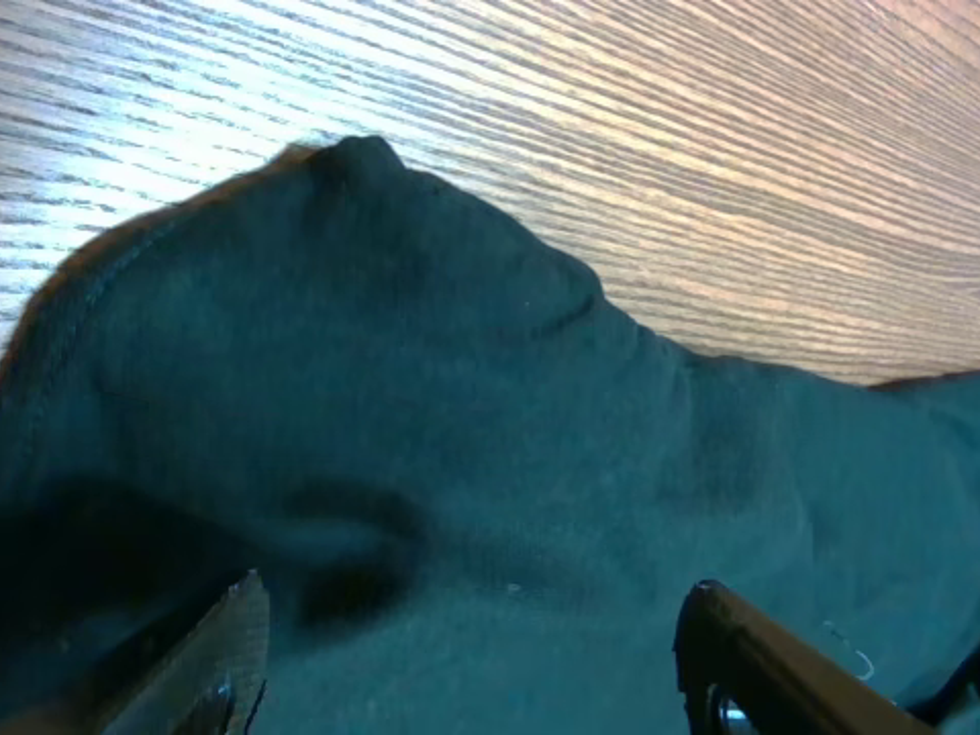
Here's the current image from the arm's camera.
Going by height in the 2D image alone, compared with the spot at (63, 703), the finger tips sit higher.
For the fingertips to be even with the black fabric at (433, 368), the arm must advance 67 millimetres.
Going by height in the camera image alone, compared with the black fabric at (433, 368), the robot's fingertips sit lower.
